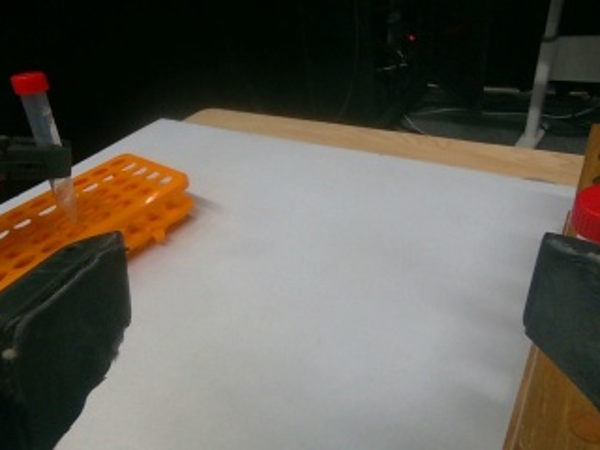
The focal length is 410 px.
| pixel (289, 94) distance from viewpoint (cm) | 165.4 |
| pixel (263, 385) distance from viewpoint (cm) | 25.0 |
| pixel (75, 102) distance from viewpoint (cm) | 101.8 |
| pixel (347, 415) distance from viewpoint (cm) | 22.7 |
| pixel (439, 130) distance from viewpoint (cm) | 180.8 |
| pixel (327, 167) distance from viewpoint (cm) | 45.3 |
